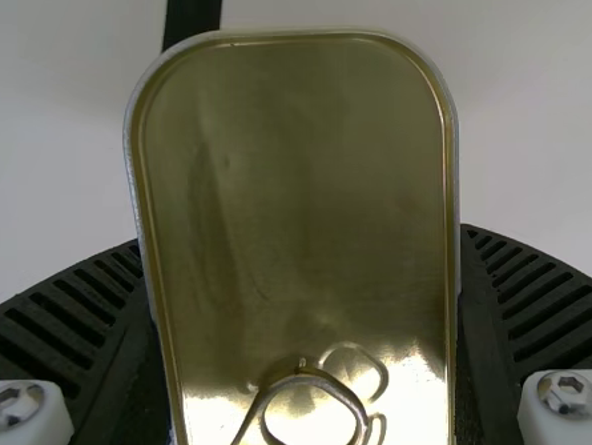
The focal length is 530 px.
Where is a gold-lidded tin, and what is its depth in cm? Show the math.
Location: (292, 153)
Edge pixels: (147, 277), (456, 277)
Span in the image = 456 − 147 = 309 px
Actual span ≈ 5.3 cm
Depth = focal length × actual span / span in the image = 530 × 5.3 / 309 = 9.1 cm
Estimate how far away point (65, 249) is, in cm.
18.4
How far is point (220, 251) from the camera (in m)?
0.088
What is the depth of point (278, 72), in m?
0.085
